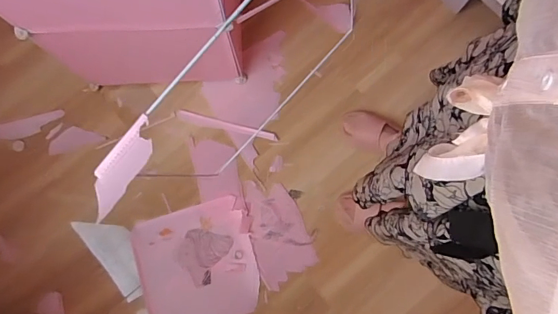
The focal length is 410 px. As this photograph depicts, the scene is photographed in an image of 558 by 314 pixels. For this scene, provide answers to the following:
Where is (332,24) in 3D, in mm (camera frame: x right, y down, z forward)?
(172, -430, 1311)

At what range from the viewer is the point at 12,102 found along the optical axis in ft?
4.510

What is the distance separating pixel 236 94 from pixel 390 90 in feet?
1.637

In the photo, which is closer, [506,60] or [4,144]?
[506,60]

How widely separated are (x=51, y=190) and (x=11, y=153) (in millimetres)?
191

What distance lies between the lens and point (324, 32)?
1.315 m

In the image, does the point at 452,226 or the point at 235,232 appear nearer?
the point at 452,226

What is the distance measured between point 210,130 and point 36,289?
690mm

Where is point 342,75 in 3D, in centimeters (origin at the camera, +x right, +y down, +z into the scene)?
(20.5, -26.2, 130.8)

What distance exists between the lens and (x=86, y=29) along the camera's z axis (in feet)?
3.091

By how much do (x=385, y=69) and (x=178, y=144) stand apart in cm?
71.3

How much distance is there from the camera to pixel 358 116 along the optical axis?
1.244 meters

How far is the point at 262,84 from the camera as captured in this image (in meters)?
1.318

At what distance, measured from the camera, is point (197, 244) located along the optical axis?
46.97 inches

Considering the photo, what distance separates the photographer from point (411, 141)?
0.626 m

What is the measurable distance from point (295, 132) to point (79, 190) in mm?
689

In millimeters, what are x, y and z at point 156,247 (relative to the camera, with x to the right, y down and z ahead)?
(-362, 267, 1200)

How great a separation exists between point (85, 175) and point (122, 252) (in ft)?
0.865

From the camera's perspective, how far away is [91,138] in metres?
1.286

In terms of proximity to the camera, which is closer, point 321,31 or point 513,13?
point 513,13

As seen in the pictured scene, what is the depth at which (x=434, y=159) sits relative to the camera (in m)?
0.425

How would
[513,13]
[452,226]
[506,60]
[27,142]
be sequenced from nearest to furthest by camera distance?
1. [506,60]
2. [452,226]
3. [513,13]
4. [27,142]

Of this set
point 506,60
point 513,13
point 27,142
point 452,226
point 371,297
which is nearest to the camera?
point 506,60
